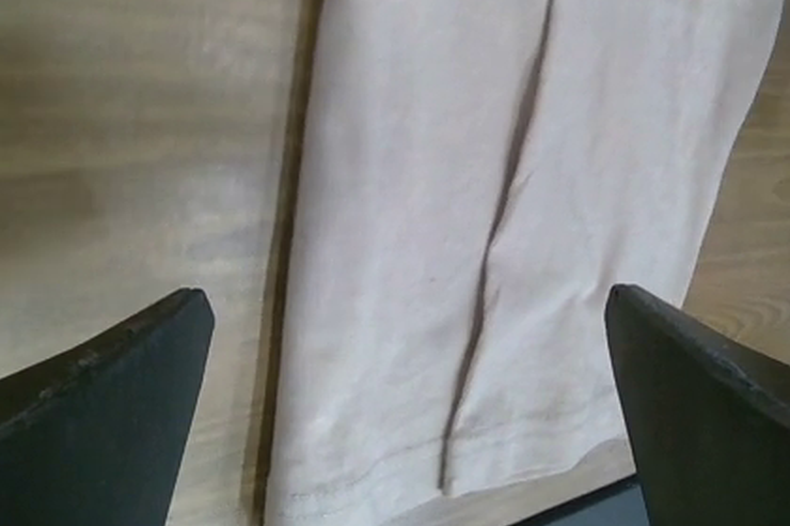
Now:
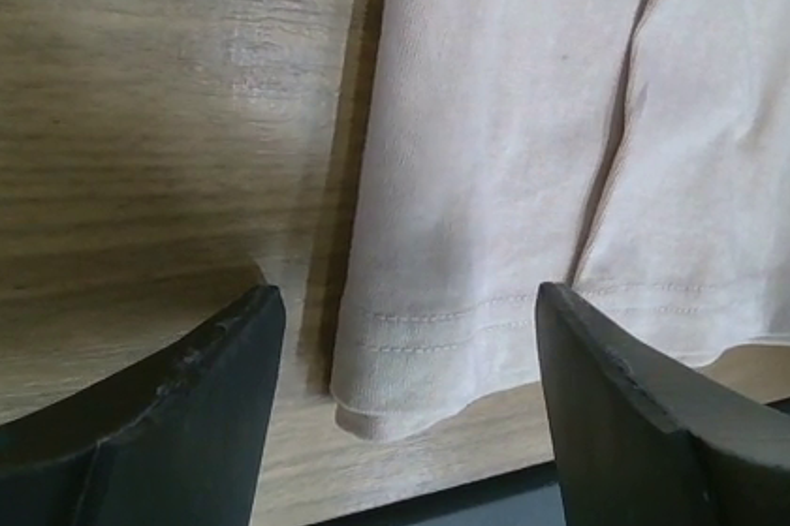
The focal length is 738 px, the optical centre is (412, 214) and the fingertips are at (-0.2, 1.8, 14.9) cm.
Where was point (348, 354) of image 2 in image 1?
[274, 521]
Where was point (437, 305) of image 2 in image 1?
[337, 480]
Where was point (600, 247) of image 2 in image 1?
[471, 403]
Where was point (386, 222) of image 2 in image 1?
[296, 432]
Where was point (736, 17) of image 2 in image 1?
[572, 221]
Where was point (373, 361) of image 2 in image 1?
out of view
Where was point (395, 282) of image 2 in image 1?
[305, 471]
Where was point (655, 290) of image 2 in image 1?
[521, 422]
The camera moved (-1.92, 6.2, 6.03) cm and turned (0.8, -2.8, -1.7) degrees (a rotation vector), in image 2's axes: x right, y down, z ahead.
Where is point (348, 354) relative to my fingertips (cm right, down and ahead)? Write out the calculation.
In image 1: (274, 521)
Lens distortion: small
Without the rotation = (274, 521) rotated by (-0.8, 2.8, 1.7) degrees = (301, 527)
Shift in y = 527 - 354 = 173 px
Pixels from centre = 527 - 214 = 313 px
Depth = (focal length * move down - pixels from centre * move ahead) / shift = (738 * 6.2 - 313 * 6.03) / 173 = (4575.6 - 1887.39) / 173 = 2688.21 / 173 = 15.5 cm
Right of the camera = (x - centre x) * depth / focal length = (348 - 412) * 15.5 / 738 = -1.3 cm
Down from the camera = (y - centre y) * depth / focal length = (354 - 214) * 15.5 / 738 = 2.9 cm
From the fingertips = (right, down, depth) - fingertips = (-1.3, 2.9, 15.5) - (-0.2, 1.8, 14.9) = (-1.1, 1.1, 0.6) cm
Would closing now pinch that exact spot? maybe
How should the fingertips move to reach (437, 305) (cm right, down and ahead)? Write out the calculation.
In image 1: (337, 480)
Lens distortion: small
Without the rotation = (337, 480) rotated by (-0.8, 2.8, 1.7) degrees = (365, 489)
Shift in y = 489 - 305 = 184 px
Pixels from centre = 489 - 214 = 275 px
Depth = (focal length * move down - pixels from centre * move ahead) / shift = (738 * 6.2 - 275 * 6.03) / 184 = (4575.6 - 1658.25) / 184 = 2917.35 / 184 = 15.9 cm
Right of the camera = (x - centre x) * depth / focal length = (437 - 412) * 15.9 / 738 = 0.5 cm
Down from the camera = (y - centre y) * depth / focal length = (305 - 214) * 15.9 / 738 = 2.0 cm
From the fingertips = (right, down, depth) - fingertips = (0.5, 2.0, 15.9) - (-0.2, 1.8, 14.9) = (0.7, 0.2, 1.0) cm
Would closing now pinch that exact spot? yes
